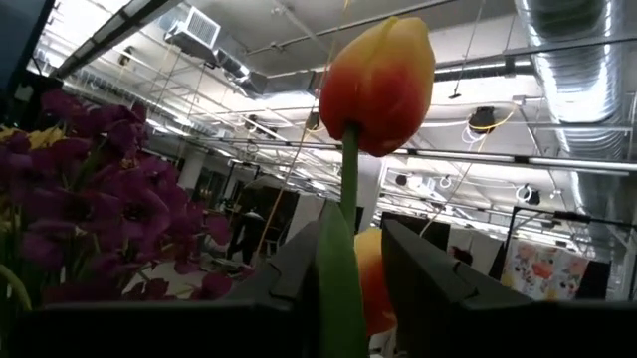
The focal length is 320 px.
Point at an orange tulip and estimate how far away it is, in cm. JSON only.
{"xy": [379, 80], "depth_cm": 9.7}
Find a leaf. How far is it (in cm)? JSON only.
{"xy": [341, 331], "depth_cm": 6.8}
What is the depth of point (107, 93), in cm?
406.7
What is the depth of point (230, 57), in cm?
327.6
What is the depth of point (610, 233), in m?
2.758
